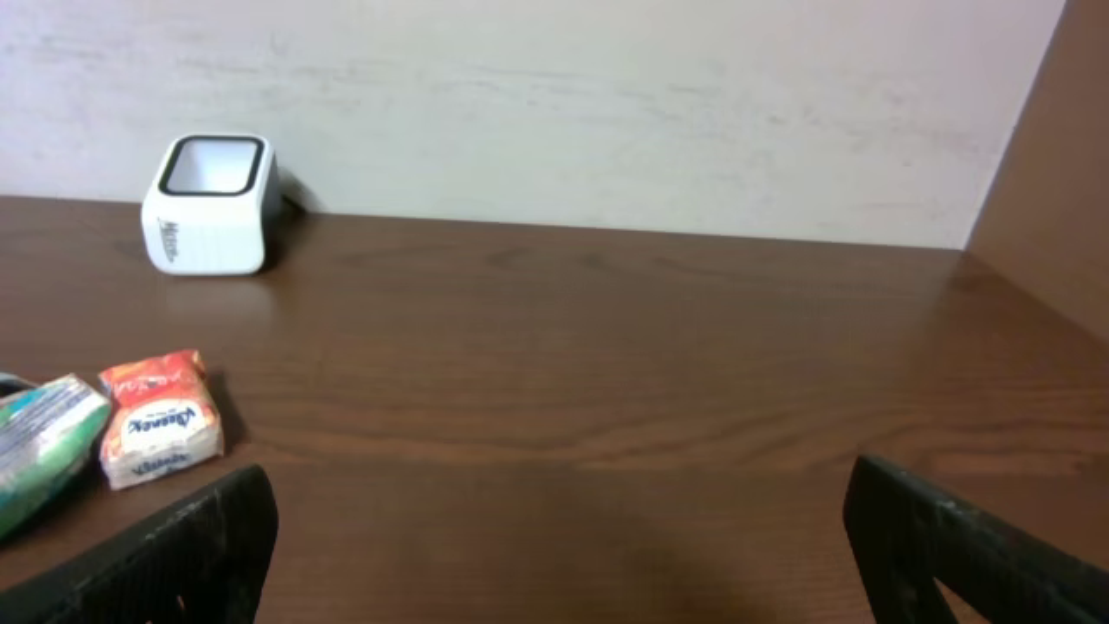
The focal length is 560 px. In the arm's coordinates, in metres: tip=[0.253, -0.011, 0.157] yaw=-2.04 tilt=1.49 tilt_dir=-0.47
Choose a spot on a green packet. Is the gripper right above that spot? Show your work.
Green packet: at (56, 415)
Where the gripper would land: below the picture
Error right in the picture ≈ -0.225 m
Error up in the picture ≈ 0.134 m
Picture right, in the arm's axes = (cos(yaw), sin(yaw)) = (cos(-2.04), sin(-2.04)) = (-0.452, -0.892)
Picture up, in the arm's axes = (-sin(yaw), cos(yaw)) = (0.892, -0.452)
Move = error right · picture right + error up · picture up = -0.225 · (-0.452, -0.892) + 0.134 · (0.892, -0.452) = (0.221, 0.140) m
Target = tip + move = (0.253, -0.011) + (0.221, 0.140) = (0.474, 0.129) m
Distance to move = √(0.221² + 0.140²) = 0.262 m
Lined up (within 0.02 m)? 0.262 ≥ 0.02, so no
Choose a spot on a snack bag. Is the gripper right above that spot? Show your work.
Snack bag: at (163, 435)
Where the gripper would land: below the picture
Error right in the picture ≈ -0.187 m
Error up in the picture ≈ 0.145 m
Picture right, in the arm's axes = (cos(yaw), sin(yaw)) = (cos(-2.04), sin(-2.04)) = (-0.452, -0.892)
Picture up, in the arm's axes = (-sin(yaw), cos(yaw)) = (0.892, -0.452)
Move = error right · picture right + error up · picture up = -0.187 · (-0.452, -0.892) + 0.145 · (0.892, -0.452) = (0.214, 0.101) m
Target = tip + move = (0.253, -0.011) + (0.214, 0.101) = (0.467, 0.090) m
Distance to move = √(0.214² + 0.101²) = 0.237 m
Lined up (within 0.02 m)? 0.237 ≥ 0.02, so no
